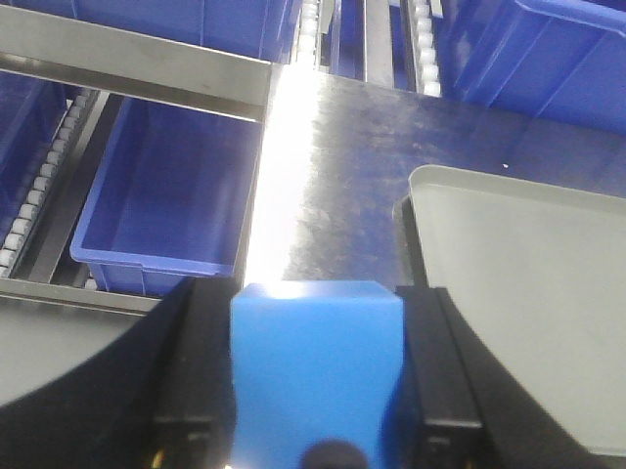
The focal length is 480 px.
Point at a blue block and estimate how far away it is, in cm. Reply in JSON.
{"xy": [316, 346], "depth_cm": 9.4}
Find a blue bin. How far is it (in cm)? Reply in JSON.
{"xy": [161, 220], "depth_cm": 100.8}
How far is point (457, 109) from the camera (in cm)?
54.3
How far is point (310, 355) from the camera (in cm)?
9.4
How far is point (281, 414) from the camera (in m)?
0.093
